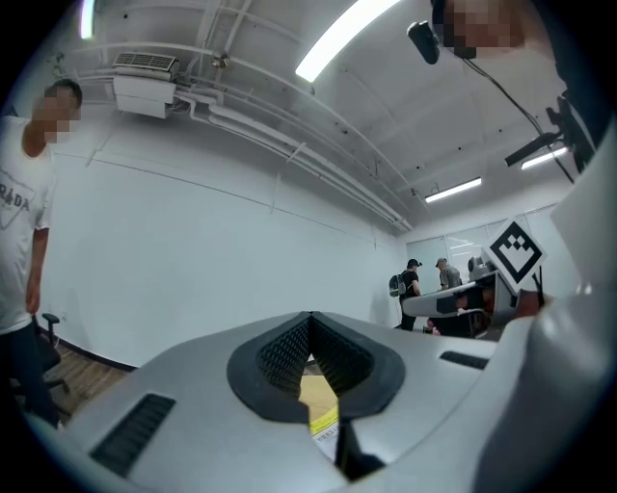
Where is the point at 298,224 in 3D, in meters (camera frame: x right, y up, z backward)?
(-0.147, 0.268, -2.060)

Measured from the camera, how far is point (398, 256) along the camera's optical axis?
383.4 centimetres

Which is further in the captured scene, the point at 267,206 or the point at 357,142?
the point at 357,142

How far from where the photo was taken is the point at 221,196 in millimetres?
1510

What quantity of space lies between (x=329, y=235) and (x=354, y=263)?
0.740 m

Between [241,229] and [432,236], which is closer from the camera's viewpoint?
[241,229]

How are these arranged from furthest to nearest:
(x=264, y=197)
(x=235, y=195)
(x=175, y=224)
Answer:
(x=264, y=197) > (x=235, y=195) > (x=175, y=224)

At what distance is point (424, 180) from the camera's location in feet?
8.921

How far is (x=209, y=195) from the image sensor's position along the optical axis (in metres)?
1.434

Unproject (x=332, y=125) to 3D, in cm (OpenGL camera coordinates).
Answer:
(41.4, 208.8, -214.4)

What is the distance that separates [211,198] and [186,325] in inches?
54.04

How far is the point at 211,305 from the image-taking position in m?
1.245

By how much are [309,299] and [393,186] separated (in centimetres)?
352.0

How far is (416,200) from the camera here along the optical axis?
357.2cm

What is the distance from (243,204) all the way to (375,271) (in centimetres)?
281.8

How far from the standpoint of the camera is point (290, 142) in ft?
5.035

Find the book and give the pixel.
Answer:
[326, 424]

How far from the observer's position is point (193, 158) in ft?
4.456
